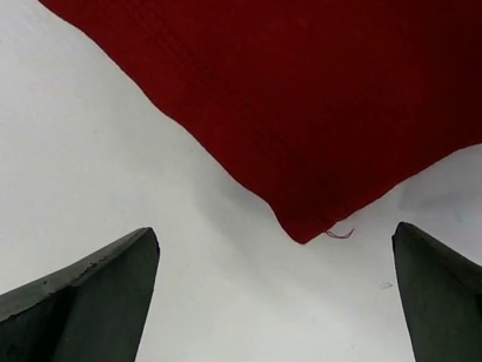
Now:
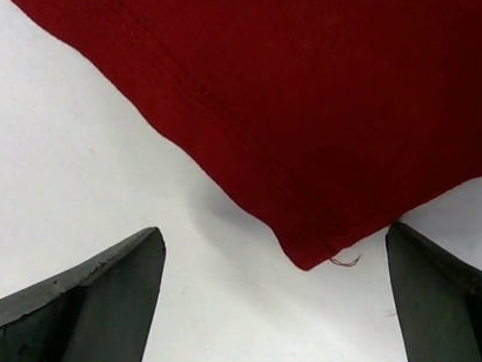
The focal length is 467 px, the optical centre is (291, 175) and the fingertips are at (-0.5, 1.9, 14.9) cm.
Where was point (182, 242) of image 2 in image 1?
[181, 221]
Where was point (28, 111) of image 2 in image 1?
[32, 93]
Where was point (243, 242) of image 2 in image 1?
[241, 218]
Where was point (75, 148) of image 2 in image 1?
[78, 130]
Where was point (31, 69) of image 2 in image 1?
[36, 51]
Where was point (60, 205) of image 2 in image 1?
[62, 187]
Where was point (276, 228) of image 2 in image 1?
[273, 203]
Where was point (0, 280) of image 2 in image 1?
[1, 267]
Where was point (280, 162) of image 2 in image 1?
[278, 137]
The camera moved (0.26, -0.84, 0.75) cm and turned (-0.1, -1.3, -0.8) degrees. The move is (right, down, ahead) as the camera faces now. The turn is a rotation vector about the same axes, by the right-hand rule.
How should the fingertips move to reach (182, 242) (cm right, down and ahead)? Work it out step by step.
Same point in image 1: (181, 221)
Lens distortion: small
With the camera's turn undone = (181, 221) rotated by (0.1, 1.3, 0.8) degrees = (192, 218)
Parallax in y = 218 - 242 = -24 px
Pixels from centre = 218 - 175 = 43 px
Depth = (focal length × move down - pixels from centre × move ahead) / parallax = (467 × (-0.84) - 43 × 0.75) / (-24) = (-392.28 - 32.25) / (-24) = -424.53 / (-24) = 17.7 cm
Right of the camera = (x - centre x) × depth / focal length = (182 - 291) × 17.7 / 467 = -4.1 cm
Down from the camera = (y - centre y) × depth / focal length = (242 - 175) × 17.7 / 467 = 2.5 cm
Offset = (right, down, depth) - fingertips = (-4.1, 2.5, 17.7) - (-0.5, 1.9, 14.9) = (-3.6, 0.6, 2.8) cm
Between the fingers? no
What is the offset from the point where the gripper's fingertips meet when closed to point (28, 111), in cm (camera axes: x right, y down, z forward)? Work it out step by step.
Same point in image 1: (32, 93)
Lens distortion: small
With the camera's turn undone = (32, 93) rotated by (0.1, 1.3, 0.8) degrees = (47, 90)
Parallax in y = 90 - 111 = -21 px
Pixels from centre = 90 - 175 = -85 px
Depth = (focal length × move down - pixels from centre × move ahead) / parallax = (467 × (-0.84) - (-85) × 0.75) / (-21) = (-392.28 - (-63.75)) / (-21) = -328.53 / (-21) = 15.6 cm
Right of the camera = (x - centre x) × depth / focal length = (28 - 291) × 15.6 / 467 = -8.8 cm
Down from the camera = (y - centre y) × depth / focal length = (111 - 175) × 15.6 / 467 = -2.1 cm
Offset = (right, down, depth) - fingertips = (-8.8, -2.1, 15.6) - (-0.5, 1.9, 14.9) = (-8.3, -4.0, 0.7) cm
Between the fingers? no
